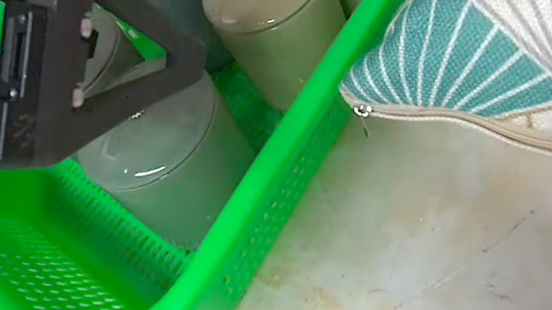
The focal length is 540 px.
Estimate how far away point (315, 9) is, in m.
0.32
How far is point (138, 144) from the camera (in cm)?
27.4
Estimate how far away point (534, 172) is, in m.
0.31
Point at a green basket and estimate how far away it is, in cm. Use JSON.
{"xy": [64, 278], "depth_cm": 31.0}
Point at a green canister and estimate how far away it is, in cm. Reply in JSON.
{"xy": [172, 161], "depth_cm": 27.4}
